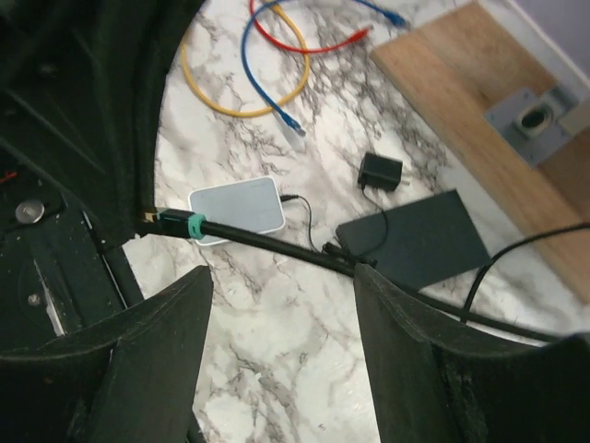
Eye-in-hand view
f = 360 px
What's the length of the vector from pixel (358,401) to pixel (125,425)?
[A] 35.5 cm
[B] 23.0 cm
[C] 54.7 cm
A
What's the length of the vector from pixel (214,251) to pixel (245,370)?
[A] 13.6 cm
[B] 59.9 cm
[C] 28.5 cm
A
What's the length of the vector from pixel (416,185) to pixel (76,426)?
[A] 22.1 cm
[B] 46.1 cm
B
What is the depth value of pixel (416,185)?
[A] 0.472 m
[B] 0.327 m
A
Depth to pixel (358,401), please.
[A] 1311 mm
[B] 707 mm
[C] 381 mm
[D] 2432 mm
C
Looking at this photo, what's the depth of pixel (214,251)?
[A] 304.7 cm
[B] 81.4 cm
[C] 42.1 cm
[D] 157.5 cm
C
